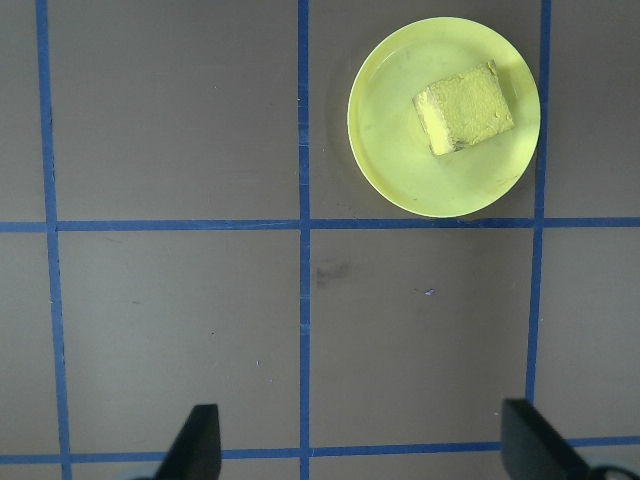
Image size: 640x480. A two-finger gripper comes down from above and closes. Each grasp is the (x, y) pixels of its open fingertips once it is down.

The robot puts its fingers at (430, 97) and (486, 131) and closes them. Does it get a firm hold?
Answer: No

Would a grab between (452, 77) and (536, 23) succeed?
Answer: No

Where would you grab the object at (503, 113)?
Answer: [[442, 68], [477, 155]]

